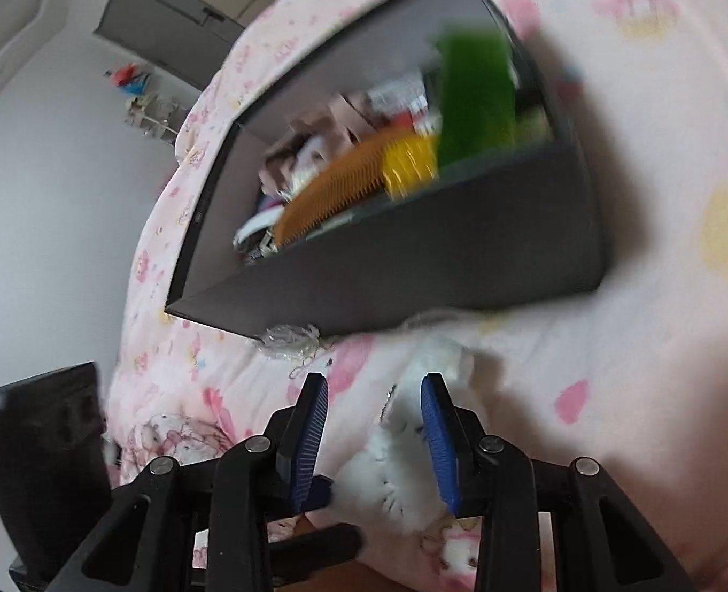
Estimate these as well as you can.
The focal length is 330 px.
**Find the distance between pixel (325,364) and the camera. (in centimeters) Roughly is fine. Format: JSON**
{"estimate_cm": 24}

**Which would the camera see as farther away: pixel (614,213) or pixel (108,365)? Format: JSON**
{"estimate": "pixel (108,365)"}

**From where the camera is, is pixel (503,186) the more distant one compared to pixel (280,220)? Format: JSON**
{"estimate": false}

**Which is nearest the camera out of pixel (188,109) and pixel (420,111)? Format: JSON**
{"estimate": "pixel (420,111)"}

**Can you measure pixel (420,111) to pixel (325,364) in centimeters? Roughly is fine. Format: JSON**
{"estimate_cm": 19}

